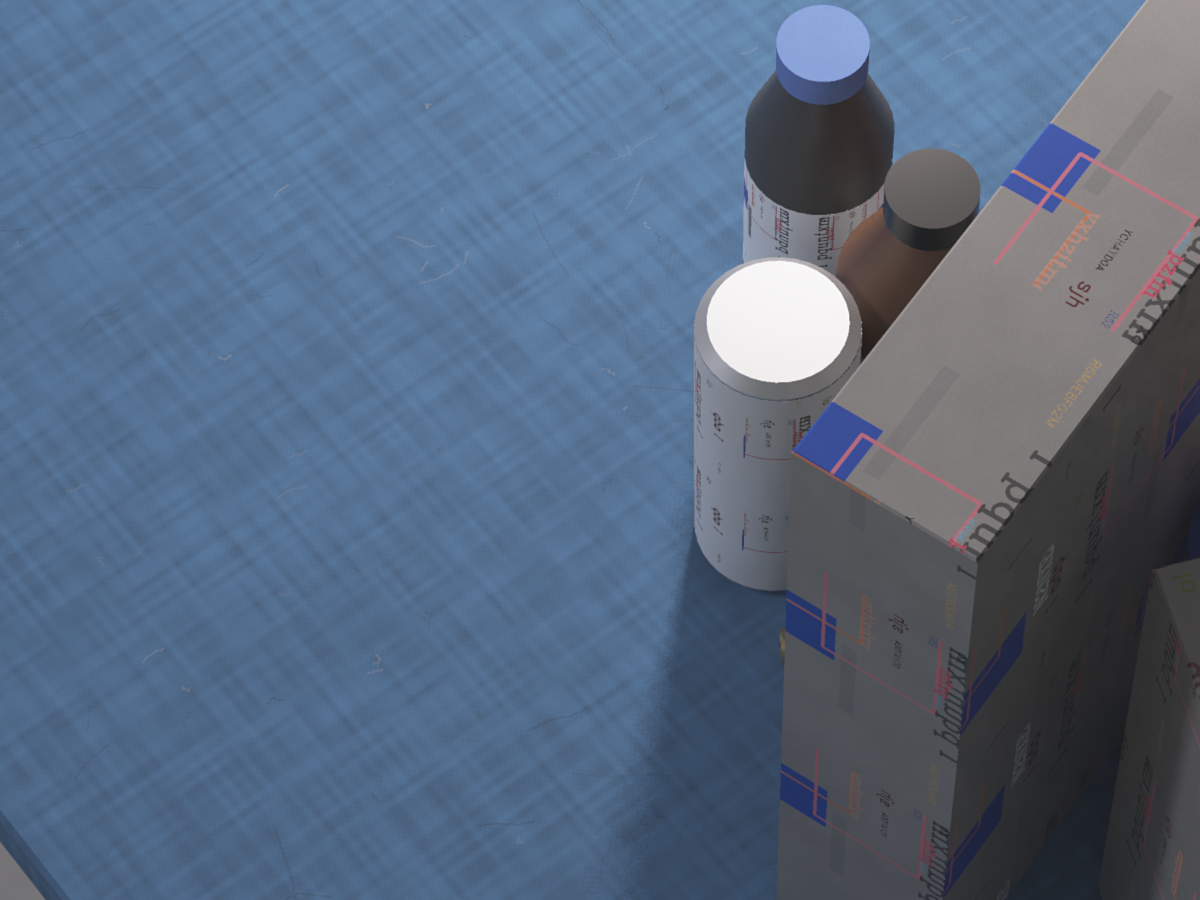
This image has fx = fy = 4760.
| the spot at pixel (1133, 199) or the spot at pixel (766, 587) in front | The spot at pixel (1133, 199) |
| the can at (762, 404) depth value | 149 centimeters |
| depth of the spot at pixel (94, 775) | 158 centimeters |
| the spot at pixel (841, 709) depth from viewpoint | 140 centimeters |
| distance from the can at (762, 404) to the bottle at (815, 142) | 10 centimeters |
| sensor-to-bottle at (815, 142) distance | 154 centimeters |
